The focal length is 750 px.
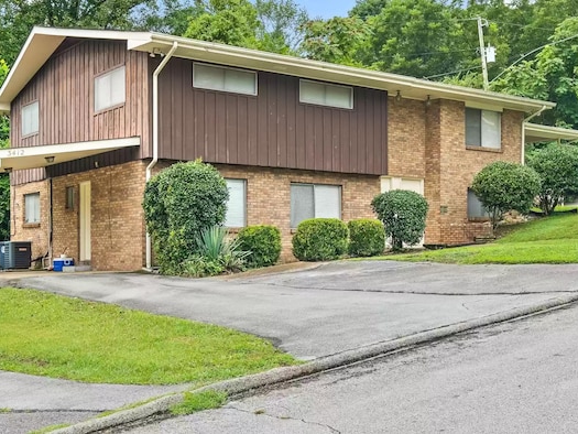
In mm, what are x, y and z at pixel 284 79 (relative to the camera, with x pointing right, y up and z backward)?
(-113, 3511, -19125)

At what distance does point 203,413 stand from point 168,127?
38.7ft

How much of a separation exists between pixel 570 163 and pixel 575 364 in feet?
56.3

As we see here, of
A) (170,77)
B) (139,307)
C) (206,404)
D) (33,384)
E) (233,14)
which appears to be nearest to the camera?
(206,404)

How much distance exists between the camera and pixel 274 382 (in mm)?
6944

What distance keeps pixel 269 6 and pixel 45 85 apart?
34.5m

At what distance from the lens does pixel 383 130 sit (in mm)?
21261

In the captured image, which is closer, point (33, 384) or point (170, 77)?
point (33, 384)

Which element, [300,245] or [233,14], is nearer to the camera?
[300,245]

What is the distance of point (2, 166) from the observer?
17.8m

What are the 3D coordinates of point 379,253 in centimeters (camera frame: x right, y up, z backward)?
(226, -93, -1876)

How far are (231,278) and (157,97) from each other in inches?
188

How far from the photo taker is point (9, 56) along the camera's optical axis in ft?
125

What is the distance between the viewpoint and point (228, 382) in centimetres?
666

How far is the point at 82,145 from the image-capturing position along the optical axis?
1702 cm

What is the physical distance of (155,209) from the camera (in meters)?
16.0

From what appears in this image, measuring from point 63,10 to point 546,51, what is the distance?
83.2 ft

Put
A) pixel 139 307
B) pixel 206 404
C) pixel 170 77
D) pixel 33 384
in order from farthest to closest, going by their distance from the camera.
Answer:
1. pixel 170 77
2. pixel 139 307
3. pixel 33 384
4. pixel 206 404

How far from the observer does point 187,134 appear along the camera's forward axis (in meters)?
17.4

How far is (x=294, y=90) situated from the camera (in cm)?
1933

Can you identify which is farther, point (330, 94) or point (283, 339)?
point (330, 94)

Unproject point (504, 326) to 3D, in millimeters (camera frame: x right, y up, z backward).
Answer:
(2472, -1255, -8579)

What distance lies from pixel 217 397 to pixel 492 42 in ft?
155
